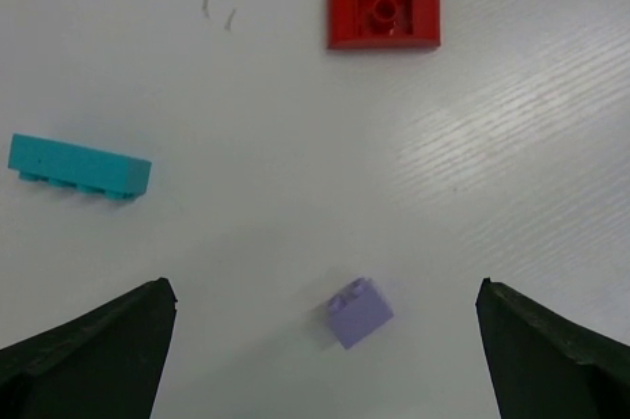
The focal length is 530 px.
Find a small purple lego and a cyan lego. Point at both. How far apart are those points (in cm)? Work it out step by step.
Small purple lego: pixel (359, 309), depth ≈ 27.9 cm
Cyan lego: pixel (117, 176), depth ≈ 28.0 cm
Gap in the image plane ≈ 14.5 cm
Depth gap = 28.0 - 27.9 = 0.1 cm
Straight-line distance = √(gap in the image plane² + depth gap²) = √(14.5² + 0.1²) = 14.5 cm
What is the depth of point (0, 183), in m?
0.311
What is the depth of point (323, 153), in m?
0.305
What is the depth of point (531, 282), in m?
0.305
